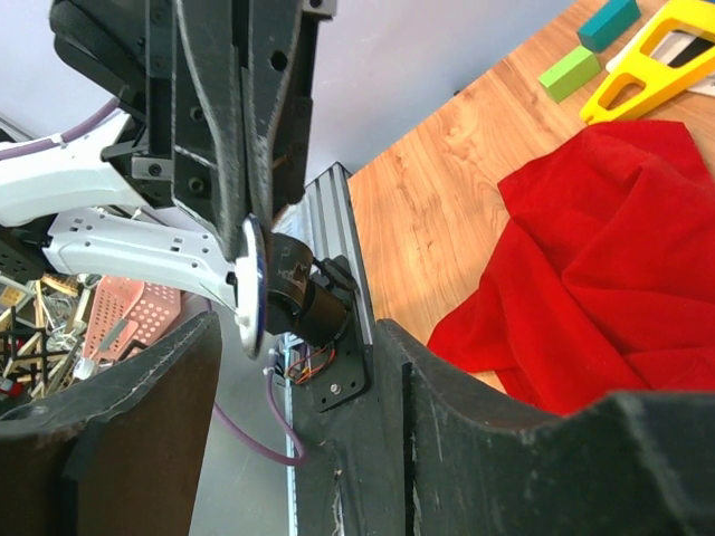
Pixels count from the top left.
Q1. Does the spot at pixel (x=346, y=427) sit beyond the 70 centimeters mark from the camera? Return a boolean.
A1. false

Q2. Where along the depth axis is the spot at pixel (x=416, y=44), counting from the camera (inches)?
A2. 25.7 inches

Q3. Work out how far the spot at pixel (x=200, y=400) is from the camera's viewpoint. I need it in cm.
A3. 11.7 centimeters

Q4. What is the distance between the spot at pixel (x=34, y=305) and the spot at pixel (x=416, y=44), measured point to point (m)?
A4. 3.691 meters

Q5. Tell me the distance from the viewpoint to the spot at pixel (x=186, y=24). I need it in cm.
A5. 17.0 centimeters

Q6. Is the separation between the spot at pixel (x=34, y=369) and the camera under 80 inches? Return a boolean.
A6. false

